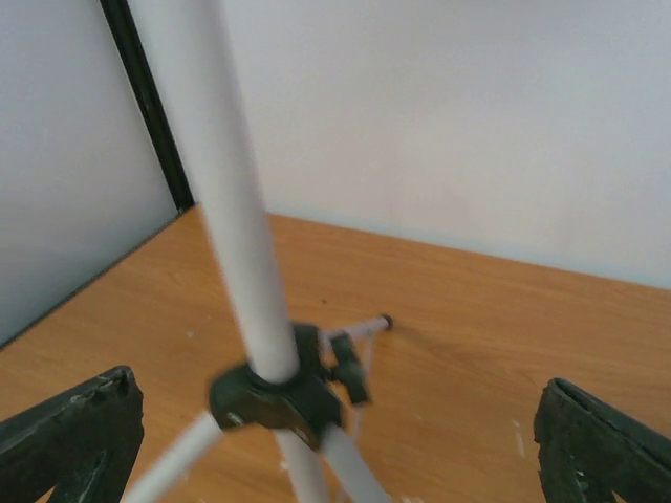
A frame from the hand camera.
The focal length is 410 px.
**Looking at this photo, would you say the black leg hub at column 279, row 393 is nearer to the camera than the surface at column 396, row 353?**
yes

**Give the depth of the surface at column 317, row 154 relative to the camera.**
0.642 meters

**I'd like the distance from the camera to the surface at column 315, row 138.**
0.628 meters

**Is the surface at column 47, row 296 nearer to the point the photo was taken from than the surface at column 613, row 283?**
no

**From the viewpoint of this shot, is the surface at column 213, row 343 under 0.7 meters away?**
yes

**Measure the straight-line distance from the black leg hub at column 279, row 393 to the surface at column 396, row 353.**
0.323 meters

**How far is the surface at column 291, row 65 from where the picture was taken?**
0.578 meters

